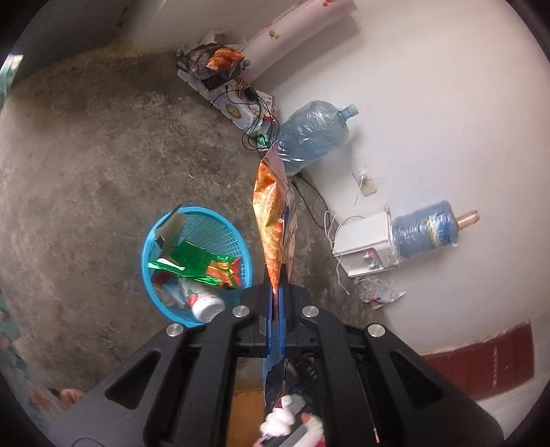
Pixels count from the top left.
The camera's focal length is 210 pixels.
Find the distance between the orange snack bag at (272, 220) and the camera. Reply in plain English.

Roughly 11.4 cm from the viewpoint.

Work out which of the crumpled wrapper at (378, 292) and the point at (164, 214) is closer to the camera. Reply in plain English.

It's the point at (164, 214).

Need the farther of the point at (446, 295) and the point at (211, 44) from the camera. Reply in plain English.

The point at (446, 295) sits farther back.

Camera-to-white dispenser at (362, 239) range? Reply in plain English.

The white dispenser at (362, 239) sits about 116.0 cm away.

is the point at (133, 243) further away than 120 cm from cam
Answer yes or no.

no

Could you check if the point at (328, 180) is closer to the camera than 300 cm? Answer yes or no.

yes

